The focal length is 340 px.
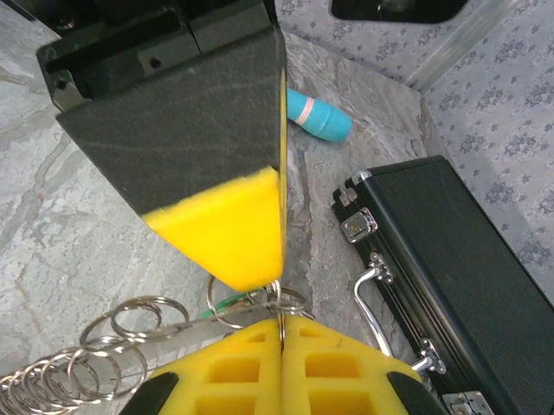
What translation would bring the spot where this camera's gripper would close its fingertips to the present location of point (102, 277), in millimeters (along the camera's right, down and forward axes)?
(-128, 15, 150)

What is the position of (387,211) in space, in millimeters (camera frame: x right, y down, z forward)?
(112, 4, 346)

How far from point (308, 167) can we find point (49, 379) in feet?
1.05

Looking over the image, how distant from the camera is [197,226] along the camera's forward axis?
82 mm

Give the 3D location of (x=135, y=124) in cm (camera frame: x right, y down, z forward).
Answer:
(-3.4, -2.0, 8.1)

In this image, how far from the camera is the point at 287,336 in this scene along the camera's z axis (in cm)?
7.8

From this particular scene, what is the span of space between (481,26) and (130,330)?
31.08 inches

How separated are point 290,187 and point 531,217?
1.419 ft

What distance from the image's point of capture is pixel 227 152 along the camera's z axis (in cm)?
8.0

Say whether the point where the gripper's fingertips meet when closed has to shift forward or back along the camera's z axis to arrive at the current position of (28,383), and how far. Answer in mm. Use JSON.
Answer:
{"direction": "forward", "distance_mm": 96}

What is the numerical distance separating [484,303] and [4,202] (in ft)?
1.42

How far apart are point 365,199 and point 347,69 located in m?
0.37

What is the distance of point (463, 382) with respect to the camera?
1.009ft

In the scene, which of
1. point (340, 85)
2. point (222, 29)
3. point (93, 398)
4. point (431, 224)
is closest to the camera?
point (222, 29)

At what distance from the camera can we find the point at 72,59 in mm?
88

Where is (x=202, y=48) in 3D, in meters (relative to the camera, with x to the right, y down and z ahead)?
(-0.019, -0.041, 0.086)

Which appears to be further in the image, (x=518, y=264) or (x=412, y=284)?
(x=518, y=264)

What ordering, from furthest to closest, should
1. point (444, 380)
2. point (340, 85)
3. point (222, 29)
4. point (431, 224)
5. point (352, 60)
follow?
point (352, 60) → point (340, 85) → point (431, 224) → point (444, 380) → point (222, 29)

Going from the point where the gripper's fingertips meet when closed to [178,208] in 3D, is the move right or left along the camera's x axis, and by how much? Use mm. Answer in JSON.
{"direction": "left", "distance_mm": 25}

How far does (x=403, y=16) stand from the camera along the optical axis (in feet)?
0.39

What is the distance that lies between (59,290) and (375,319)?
0.898 feet

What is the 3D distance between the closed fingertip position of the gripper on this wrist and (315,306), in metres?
0.24

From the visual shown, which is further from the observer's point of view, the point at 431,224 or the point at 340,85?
the point at 340,85

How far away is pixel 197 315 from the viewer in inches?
10.36

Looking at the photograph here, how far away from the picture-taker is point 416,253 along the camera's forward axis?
13.15 inches

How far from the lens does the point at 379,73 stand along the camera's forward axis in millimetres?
688

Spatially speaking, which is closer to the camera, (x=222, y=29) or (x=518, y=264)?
(x=222, y=29)
